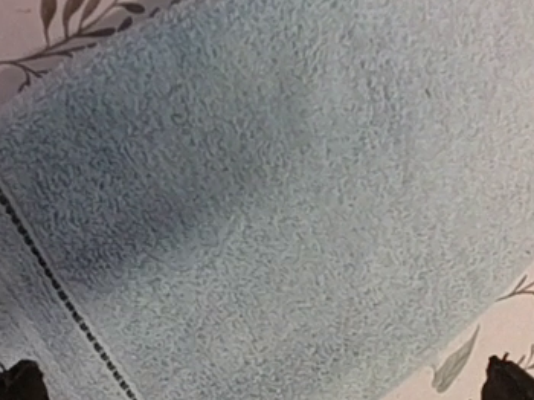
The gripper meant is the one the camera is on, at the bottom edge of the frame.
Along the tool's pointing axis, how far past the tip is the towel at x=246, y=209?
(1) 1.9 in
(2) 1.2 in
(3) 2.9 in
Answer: (3) 2.9 in
